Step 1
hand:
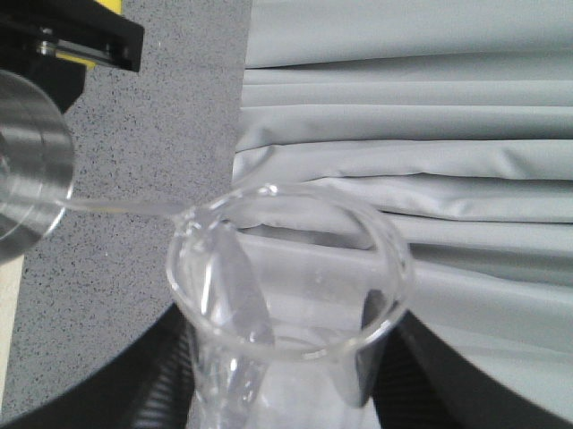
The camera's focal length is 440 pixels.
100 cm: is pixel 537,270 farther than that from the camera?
no
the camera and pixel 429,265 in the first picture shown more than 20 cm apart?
yes
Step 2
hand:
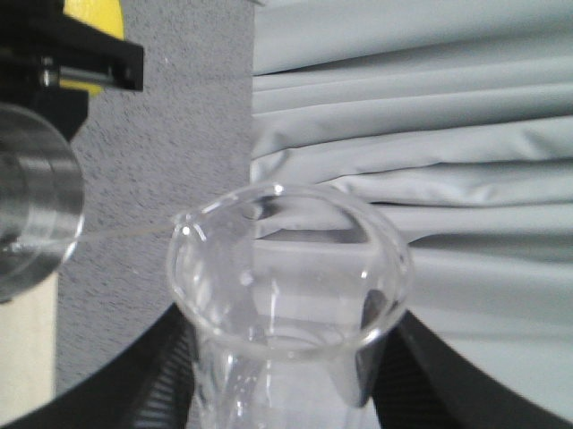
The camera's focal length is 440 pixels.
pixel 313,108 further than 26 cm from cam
yes
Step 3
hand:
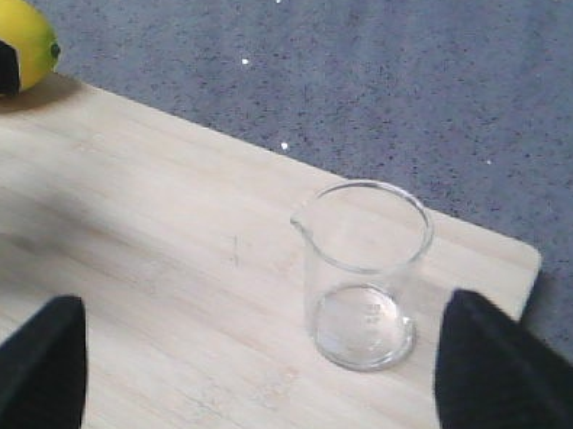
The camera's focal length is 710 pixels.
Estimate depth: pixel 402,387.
28.7 cm
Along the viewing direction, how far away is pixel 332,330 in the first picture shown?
13.0 cm
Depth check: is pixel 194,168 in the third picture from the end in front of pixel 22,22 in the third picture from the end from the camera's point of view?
no
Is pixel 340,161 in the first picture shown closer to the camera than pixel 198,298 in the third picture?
no
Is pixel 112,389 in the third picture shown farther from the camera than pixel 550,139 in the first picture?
no
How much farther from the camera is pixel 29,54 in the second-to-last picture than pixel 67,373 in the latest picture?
2.8 cm
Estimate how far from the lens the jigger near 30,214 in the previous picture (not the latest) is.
12.4 cm
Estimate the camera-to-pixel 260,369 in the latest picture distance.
29.2 cm
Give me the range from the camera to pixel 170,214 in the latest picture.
35.6 cm
